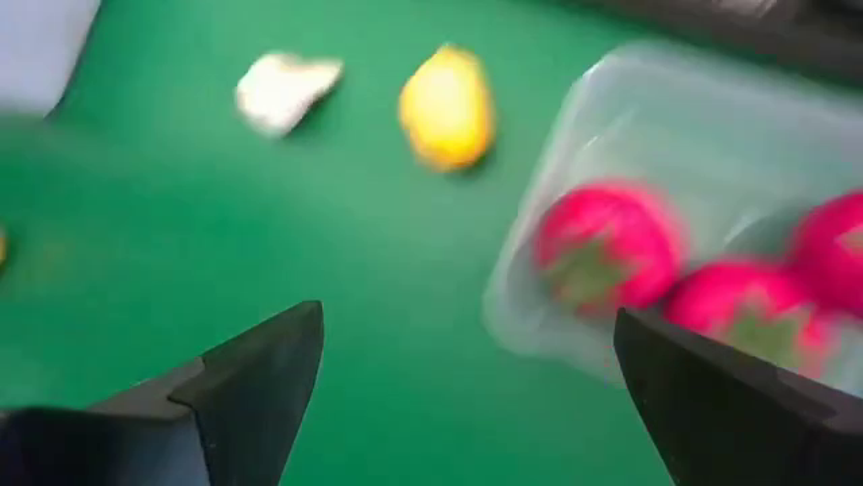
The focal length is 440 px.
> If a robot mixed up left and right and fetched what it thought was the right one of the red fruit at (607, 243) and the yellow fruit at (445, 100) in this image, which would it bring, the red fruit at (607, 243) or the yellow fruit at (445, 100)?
the yellow fruit
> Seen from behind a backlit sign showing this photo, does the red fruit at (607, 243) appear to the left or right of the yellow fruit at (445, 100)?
left
